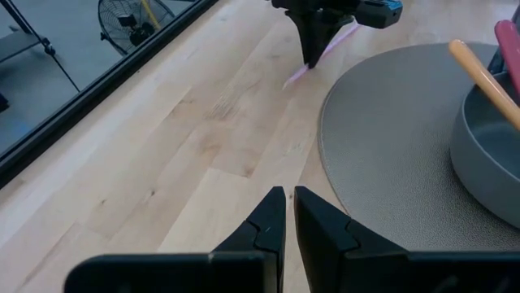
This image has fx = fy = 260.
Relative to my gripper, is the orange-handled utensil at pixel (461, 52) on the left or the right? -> Right
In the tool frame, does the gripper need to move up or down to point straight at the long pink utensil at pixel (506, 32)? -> Up
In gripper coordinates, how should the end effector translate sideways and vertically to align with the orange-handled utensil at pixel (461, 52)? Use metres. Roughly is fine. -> Right: 0.17 m, up: 0.06 m
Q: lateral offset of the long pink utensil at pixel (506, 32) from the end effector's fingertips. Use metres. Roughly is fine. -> Right: 0.21 m
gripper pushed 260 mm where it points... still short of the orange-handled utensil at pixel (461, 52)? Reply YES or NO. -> NO
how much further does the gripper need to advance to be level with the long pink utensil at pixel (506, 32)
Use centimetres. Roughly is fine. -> About 17 cm
